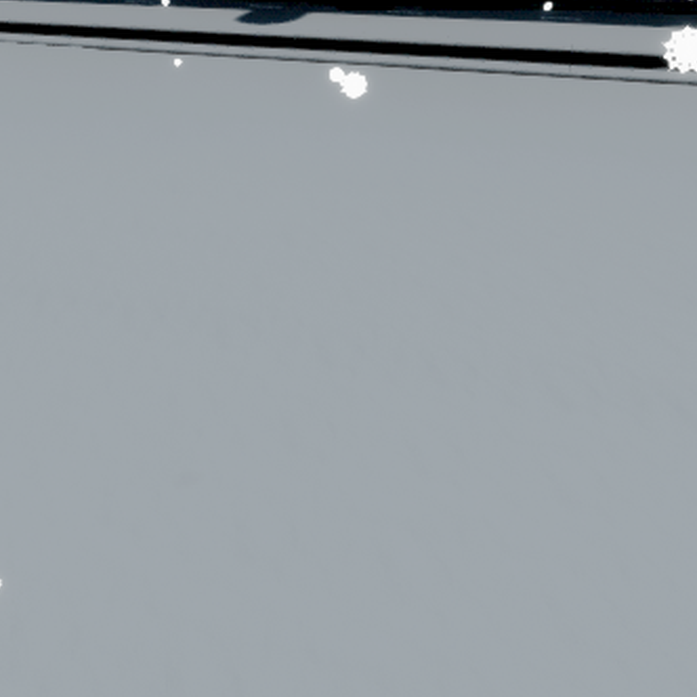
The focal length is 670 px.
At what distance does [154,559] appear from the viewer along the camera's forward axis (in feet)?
9.39

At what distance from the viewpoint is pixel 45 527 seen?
2.97 metres

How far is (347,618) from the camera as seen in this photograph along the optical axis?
8.87 ft

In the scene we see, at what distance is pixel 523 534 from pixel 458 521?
27 cm

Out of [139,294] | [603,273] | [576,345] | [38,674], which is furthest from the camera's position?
[603,273]

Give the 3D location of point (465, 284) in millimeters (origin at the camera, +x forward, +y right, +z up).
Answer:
(4539, 773, 457)

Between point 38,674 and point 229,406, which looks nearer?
point 38,674

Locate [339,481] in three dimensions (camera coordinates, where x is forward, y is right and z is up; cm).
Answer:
(321, -5, -59)

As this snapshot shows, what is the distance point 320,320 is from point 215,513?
1.51 meters

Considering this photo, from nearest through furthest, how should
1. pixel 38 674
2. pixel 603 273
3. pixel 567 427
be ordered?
pixel 38 674 < pixel 567 427 < pixel 603 273

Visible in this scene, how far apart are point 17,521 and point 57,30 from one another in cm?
1001

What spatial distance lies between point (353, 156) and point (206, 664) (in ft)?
16.0

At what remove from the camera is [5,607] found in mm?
2690

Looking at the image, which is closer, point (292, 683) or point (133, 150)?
point (292, 683)

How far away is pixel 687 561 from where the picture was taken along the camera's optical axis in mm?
2939

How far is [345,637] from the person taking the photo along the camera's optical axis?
264 cm

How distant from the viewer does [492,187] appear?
5798 mm

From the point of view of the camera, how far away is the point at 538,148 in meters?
6.59

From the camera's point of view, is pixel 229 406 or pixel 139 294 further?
pixel 139 294

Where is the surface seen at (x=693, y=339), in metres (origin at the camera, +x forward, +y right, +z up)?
(4.12, 2.03, 0.09)

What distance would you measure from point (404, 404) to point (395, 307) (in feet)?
2.92

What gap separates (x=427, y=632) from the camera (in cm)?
267

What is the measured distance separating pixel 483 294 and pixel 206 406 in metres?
1.98
